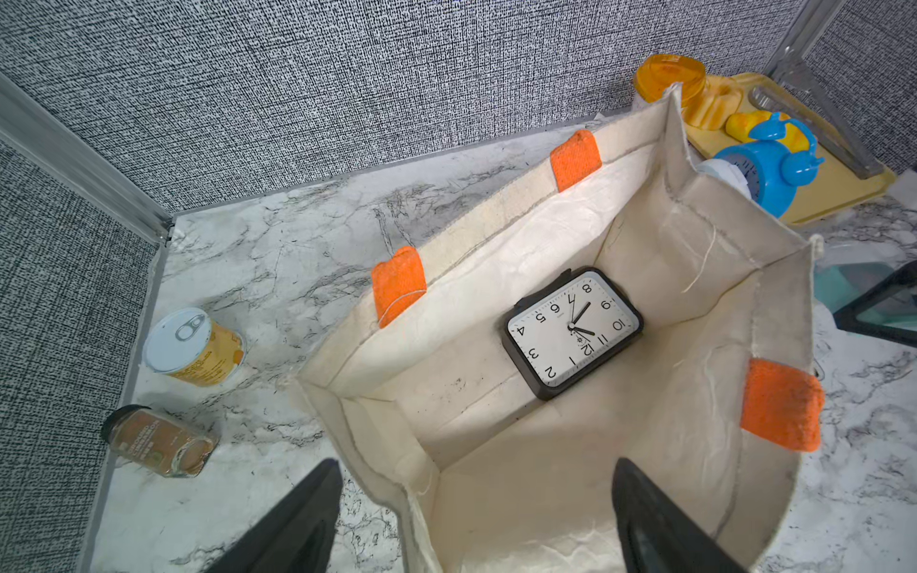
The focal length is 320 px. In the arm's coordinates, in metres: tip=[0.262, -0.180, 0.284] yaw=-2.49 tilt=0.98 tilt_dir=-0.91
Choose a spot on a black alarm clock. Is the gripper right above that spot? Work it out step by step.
Black alarm clock: at (571, 325)
Spot straight below the gripper: (475, 482)
Error right in the image ≈ 0.115 m
Error up in the image ≈ 0.151 m
Image right, in the arm's axes = (cos(yaw), sin(yaw)) = (cos(-2.49), sin(-2.49)) = (-0.795, -0.606)
Image up, in the arm's axes = (-sin(yaw), cos(yaw)) = (0.606, -0.795)
Move = error right × image right + error up × image up = 0.115 × (-0.795, -0.606) + 0.151 × (0.606, -0.795) = (0.000, -0.190) m
Goal = tip + move = (0.262, -0.180) + (0.000, -0.190) = (0.262, -0.370) m
Length of the move = √(0.000² + (-0.190)²) = 0.190 m
Lined up (within 0.02 m)? 0.190 ≥ 0.02, so no
